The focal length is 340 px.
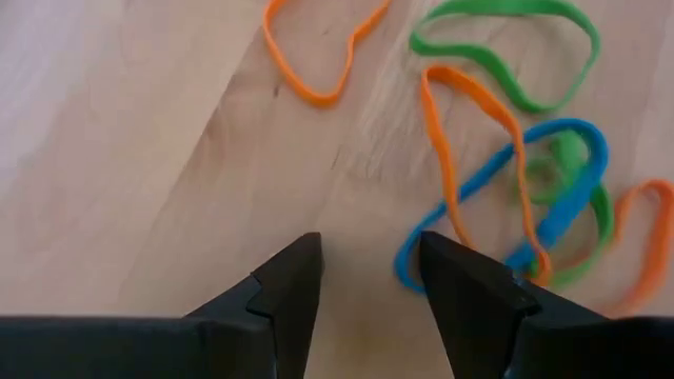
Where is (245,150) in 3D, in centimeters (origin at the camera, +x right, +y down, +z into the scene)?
(-2.9, -1.3, 10.7)

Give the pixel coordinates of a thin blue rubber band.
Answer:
[570,203]

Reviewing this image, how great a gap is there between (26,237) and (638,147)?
19.4 cm

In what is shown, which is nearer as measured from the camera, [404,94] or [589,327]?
[589,327]

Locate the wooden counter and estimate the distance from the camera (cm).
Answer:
(138, 158), 10.5 cm

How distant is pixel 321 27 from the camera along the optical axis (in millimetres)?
115

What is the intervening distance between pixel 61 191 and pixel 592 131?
165 mm

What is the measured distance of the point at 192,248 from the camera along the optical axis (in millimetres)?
101

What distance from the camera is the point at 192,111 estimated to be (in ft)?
0.355

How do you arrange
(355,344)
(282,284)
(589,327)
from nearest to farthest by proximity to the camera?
(589,327)
(282,284)
(355,344)

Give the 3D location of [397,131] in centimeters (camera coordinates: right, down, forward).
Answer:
(1.8, -2.0, 10.9)

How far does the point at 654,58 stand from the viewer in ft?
0.386

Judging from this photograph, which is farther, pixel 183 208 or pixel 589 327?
pixel 183 208

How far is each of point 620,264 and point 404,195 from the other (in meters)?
0.070

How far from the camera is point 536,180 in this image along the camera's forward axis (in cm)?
10.7

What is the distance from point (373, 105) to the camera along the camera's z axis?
0.111m

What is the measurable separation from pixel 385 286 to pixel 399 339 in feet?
0.050

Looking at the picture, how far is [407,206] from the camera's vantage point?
0.105 m

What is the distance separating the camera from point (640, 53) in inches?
4.64
